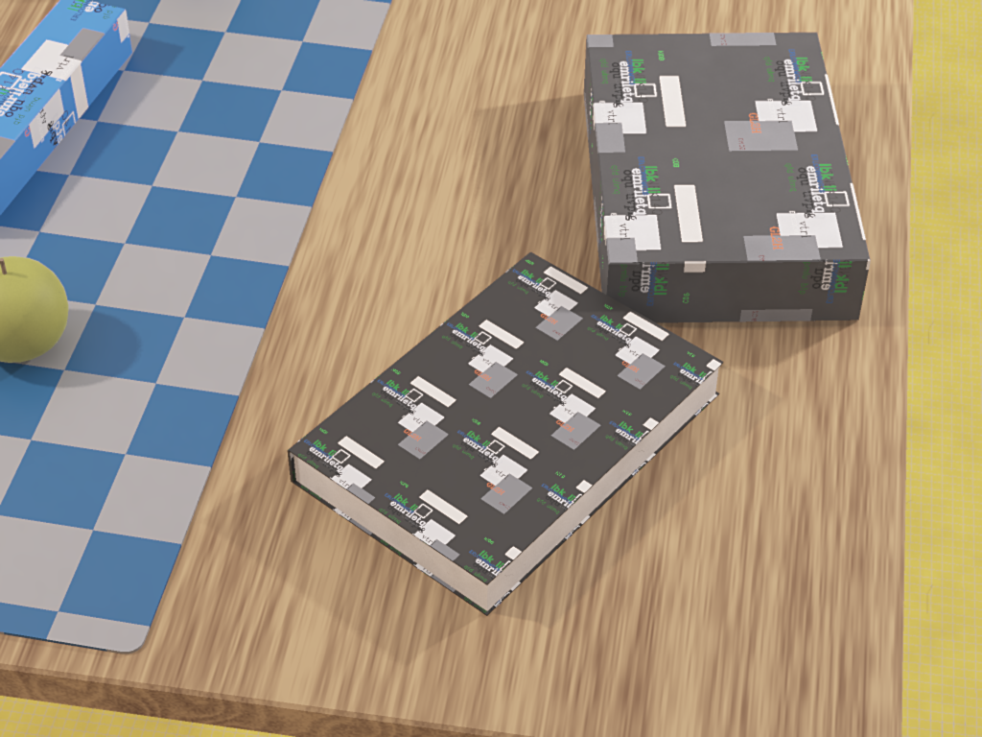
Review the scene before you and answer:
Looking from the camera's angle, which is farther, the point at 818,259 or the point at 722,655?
the point at 818,259

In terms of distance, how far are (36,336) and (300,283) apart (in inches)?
6.36

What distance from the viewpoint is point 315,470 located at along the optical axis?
1.03 m

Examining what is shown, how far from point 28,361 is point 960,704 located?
95.7 cm

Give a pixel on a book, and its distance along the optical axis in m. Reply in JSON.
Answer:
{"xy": [505, 429], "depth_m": 1.042}

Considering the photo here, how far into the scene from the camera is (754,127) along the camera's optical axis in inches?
46.61

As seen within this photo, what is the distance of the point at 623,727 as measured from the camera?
3.096ft

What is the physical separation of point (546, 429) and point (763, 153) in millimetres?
243

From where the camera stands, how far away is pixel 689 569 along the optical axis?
101.1cm

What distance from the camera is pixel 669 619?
989 mm

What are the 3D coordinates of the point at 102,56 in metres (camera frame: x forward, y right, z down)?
(1.267, -0.251, -0.202)

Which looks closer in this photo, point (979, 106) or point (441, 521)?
point (441, 521)

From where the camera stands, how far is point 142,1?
134.8cm

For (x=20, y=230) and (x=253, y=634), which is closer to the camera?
(x=253, y=634)

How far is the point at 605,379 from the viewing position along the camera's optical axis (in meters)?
1.07

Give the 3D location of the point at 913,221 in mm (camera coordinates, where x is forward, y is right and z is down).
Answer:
(2160, 466, -162)

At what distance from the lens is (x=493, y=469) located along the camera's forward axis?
102.2 cm

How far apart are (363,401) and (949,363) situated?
109.6 cm
